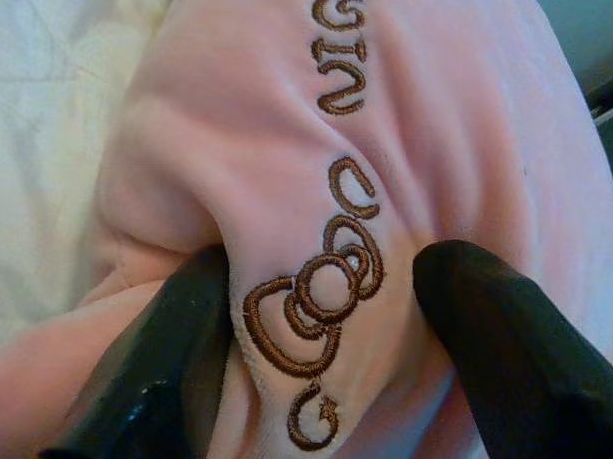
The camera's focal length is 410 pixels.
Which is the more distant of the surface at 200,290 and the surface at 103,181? Depth comparison of the surface at 200,290 and the surface at 103,181: the farther is the surface at 103,181.
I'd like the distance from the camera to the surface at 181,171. In this image, the depth of the surface at 181,171 is roughly 91mm.
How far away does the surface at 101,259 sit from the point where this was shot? Measured from the camera, the surface at 101,259 is 102mm away.
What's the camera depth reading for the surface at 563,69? The surface at 563,69 appears at a camera distance of 161mm.
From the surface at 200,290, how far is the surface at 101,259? The actual distance between the surface at 200,290 and the surface at 101,259 is close to 40mm.
